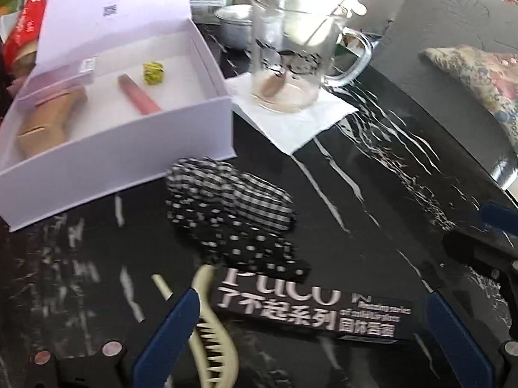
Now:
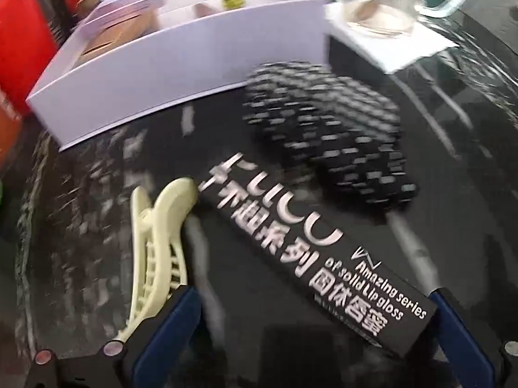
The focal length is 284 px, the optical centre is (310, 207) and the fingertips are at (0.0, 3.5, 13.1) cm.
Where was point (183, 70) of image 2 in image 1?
[113, 167]
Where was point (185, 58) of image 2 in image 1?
[113, 157]
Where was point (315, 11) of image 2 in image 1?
[220, 110]
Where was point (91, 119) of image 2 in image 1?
[35, 207]
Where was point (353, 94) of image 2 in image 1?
[253, 191]
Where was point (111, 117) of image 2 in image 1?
[52, 205]
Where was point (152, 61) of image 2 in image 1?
[85, 160]
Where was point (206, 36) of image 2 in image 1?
[130, 139]
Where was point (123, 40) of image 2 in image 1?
[57, 126]
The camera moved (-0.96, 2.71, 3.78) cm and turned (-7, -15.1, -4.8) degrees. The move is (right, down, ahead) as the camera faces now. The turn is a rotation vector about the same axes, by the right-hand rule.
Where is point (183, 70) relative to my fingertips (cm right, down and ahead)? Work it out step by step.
Same point in image 1: (113, 167)
Lens distortion: too large to triangulate
Depth by eye ≈ 15.4 cm
Right of the camera ≈ -8.1 cm
Down from the camera ≈ -8.8 cm
From the fingertips = (right, down, depth) - fingertips = (-8.1, -8.8, 15.4) - (0.0, 3.5, 13.1) = (-8.1, -12.3, 2.3) cm
Between the fingers? no
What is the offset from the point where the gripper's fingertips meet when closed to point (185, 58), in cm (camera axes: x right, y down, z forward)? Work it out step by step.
Same point in image 1: (113, 157)
Lens distortion: too large to triangulate
Depth by eye ≈ 14.7 cm
Right of the camera ≈ -7.8 cm
Down from the camera ≈ -9.3 cm
From the fingertips = (right, down, depth) - fingertips = (-7.8, -9.3, 14.7) - (0.0, 3.5, 13.1) = (-7.8, -12.8, 1.6) cm
Between the fingers? no
